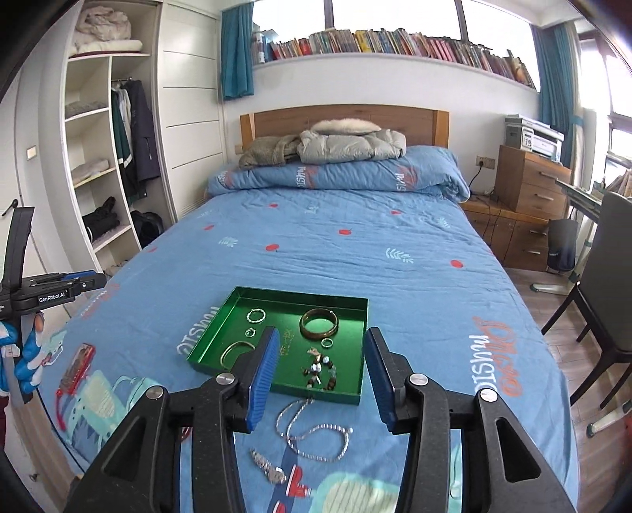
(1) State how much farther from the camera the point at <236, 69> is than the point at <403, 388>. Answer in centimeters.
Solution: 128.6 cm
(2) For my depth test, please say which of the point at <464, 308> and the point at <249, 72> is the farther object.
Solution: the point at <249, 72>
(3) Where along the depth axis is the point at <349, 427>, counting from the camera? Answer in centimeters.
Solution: 29.6 cm
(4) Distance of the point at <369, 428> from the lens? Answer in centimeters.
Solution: 29.3 cm
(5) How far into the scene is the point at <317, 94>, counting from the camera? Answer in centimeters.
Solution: 145.9 cm
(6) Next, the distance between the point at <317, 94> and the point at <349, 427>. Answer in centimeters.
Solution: 191.2 cm
